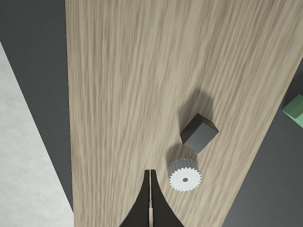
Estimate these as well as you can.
The picture puts the block at (198, 133) at a depth of 23.9 cm.
The distance from the camera to the gear at (184, 174) comes out to 27.4 cm.
Comparing how far point (193, 209) and point (20, 137) are from the camera, the farther is point (20, 137).
Along the camera's viewing axis, point (135, 80) is 23.3 cm out.
Ranking point (23, 113) and point (186, 113) by depth, the farther comes out as point (23, 113).
Point (263, 165) is at a depth of 30.4 cm.
